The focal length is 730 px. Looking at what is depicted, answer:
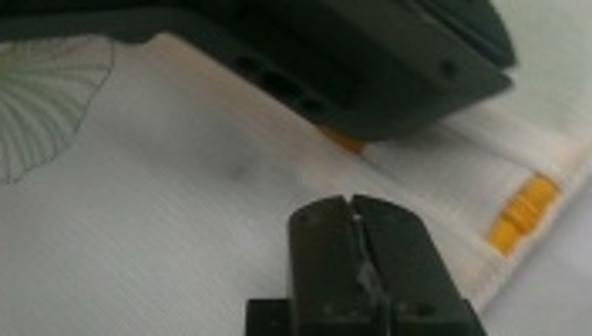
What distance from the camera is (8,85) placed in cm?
14.2

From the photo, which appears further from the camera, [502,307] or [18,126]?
[18,126]

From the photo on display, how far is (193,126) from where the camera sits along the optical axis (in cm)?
12.8

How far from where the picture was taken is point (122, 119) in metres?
0.133

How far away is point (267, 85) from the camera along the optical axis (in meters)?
0.100

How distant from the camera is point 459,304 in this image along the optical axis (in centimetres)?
7.3

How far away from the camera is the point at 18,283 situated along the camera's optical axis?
125mm

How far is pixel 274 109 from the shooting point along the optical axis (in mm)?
125

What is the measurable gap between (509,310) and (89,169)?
7.5cm

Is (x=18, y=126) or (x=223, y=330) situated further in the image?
(x=18, y=126)

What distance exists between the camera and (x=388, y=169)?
0.354 ft

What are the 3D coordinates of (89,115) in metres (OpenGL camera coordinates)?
(-0.038, 0.009, -0.135)

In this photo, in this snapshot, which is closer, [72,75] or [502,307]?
[502,307]

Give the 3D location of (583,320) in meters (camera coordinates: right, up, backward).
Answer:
(0.040, -0.021, -0.101)

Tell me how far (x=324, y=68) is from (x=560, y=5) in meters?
0.048

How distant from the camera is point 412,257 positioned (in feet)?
0.269

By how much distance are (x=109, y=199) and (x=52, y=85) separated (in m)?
0.029

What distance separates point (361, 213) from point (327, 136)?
0.029m

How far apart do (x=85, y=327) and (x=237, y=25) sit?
5.7cm

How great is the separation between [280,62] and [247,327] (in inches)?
1.35

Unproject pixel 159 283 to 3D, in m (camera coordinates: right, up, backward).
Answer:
(-0.022, -0.019, -0.118)
